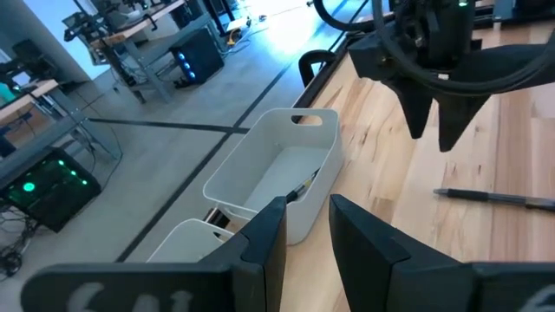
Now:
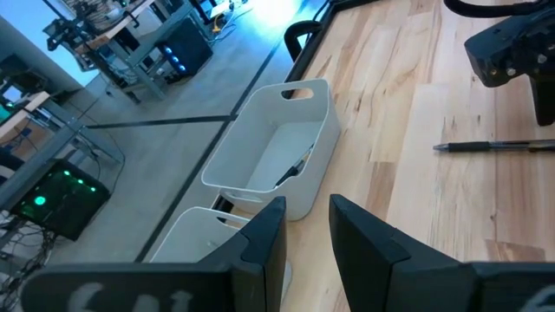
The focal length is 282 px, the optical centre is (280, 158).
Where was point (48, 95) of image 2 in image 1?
[56, 84]
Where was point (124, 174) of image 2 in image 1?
[118, 171]
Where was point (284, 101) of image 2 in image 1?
[293, 125]
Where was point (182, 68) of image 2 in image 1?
[192, 75]
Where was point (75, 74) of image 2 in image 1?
[85, 67]
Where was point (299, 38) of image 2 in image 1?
[313, 65]
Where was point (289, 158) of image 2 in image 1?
[290, 181]
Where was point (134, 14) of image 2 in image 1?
[154, 18]
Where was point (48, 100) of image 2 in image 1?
[56, 88]
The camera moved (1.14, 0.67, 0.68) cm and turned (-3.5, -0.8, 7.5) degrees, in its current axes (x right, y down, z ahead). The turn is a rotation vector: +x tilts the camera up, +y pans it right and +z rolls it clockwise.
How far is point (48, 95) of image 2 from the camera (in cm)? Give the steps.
In image 1: (56, 84)
Lens distortion: small
With the camera's turn undone = (56, 84) rotated by (3.5, 0.8, -7.5) degrees = (50, 96)
Shift in x = 50 - 48 = 2 px, too small to triangulate
Depth by eye ≈ 222.5 cm
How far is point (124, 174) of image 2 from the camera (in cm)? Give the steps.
In image 1: (118, 171)
Lens distortion: small
With the camera's turn undone = (118, 171) rotated by (3.5, 0.8, -7.5) degrees = (126, 174)
Shift in x = 126 - 124 = 2 px, too small to triangulate
Depth by eye ≈ 255.7 cm
